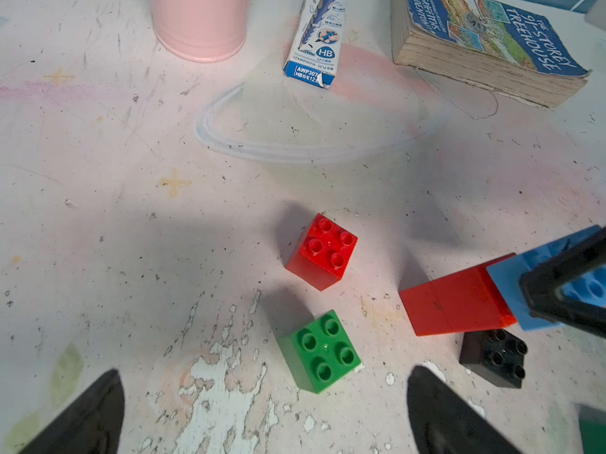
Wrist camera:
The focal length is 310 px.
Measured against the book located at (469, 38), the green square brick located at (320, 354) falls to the left in the image.
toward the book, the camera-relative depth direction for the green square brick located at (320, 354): farther
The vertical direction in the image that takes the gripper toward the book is up.
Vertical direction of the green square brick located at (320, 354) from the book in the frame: down
